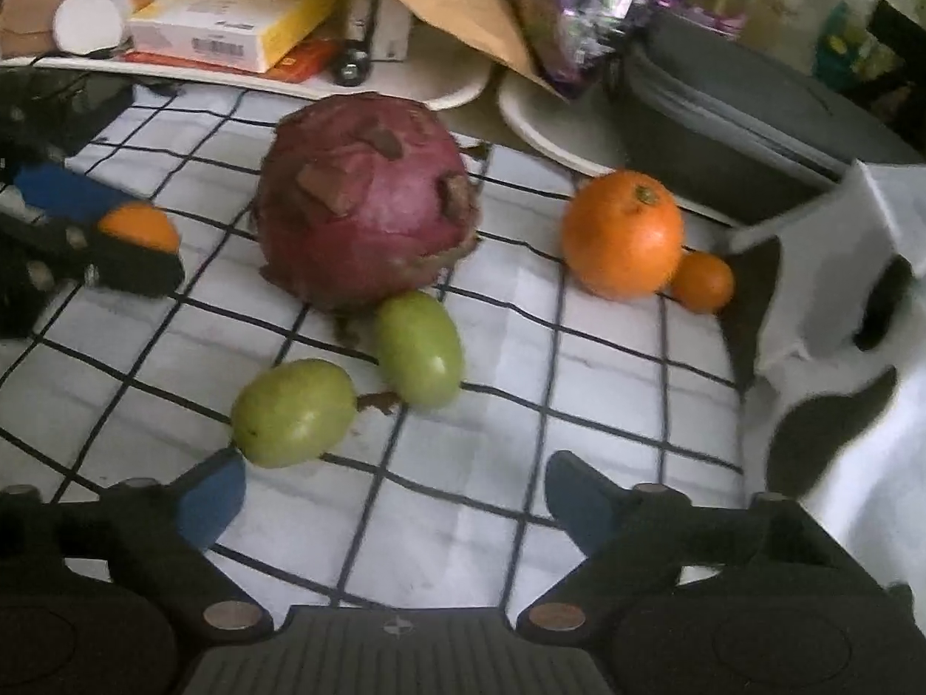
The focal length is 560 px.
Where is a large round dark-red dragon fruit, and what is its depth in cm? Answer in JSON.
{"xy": [365, 200], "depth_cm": 15.6}
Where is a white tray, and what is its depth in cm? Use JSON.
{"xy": [270, 86], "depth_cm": 27.2}
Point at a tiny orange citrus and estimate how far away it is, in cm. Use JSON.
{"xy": [703, 283], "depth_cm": 21.2}
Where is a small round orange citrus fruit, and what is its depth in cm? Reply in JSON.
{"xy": [143, 227], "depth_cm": 17.0}
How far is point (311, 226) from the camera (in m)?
0.160
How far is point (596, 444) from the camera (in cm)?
17.8
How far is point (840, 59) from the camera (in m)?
0.274
